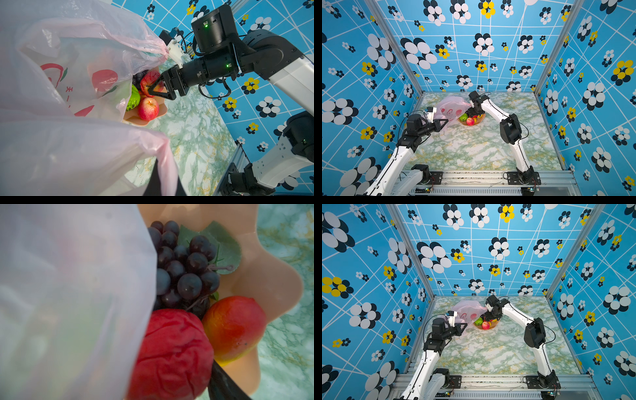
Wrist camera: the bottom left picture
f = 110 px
For the scalloped bowl @ (265,285) versus the bumpy red fruit @ (169,353), the deeper object is the scalloped bowl.
The real-world distance between the scalloped bowl @ (265,285) and the bumpy red fruit @ (169,353) is approximately 4.4 in.
Relative to the camera, the point at (187,228) sits at a depth of 5.0 in.
The point at (213,283) and the point at (256,264) sit about 2.4 in from each other.
The estimated depth of the point at (231,292) from the camera is 5.2 in.
From where the picture was taken, the point at (256,264) is about 4.3 in away.
In camera coordinates, the point at (171,279) has a depth of 3.4 in.
